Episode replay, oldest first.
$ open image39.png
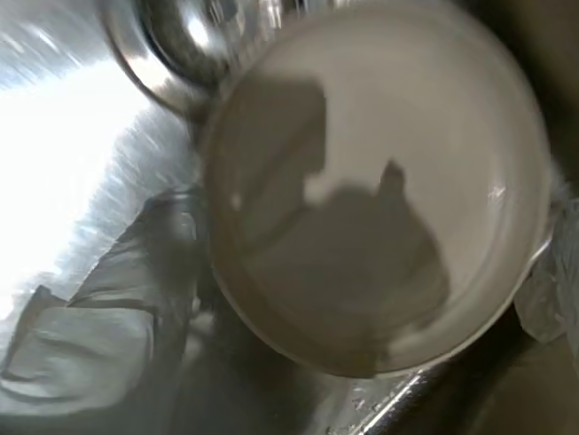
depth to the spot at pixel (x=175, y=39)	29.4cm
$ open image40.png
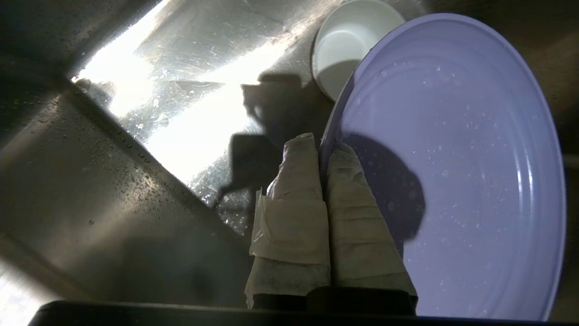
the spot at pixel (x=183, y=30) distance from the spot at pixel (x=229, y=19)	5.3cm
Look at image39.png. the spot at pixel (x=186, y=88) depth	29.8cm
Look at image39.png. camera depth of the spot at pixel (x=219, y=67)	29.7cm
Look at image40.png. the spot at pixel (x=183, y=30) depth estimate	31.7cm
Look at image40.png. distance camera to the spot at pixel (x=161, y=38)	31.4cm
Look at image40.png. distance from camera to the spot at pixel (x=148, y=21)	31.0cm
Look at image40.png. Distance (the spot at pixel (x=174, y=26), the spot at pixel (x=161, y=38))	1.8cm
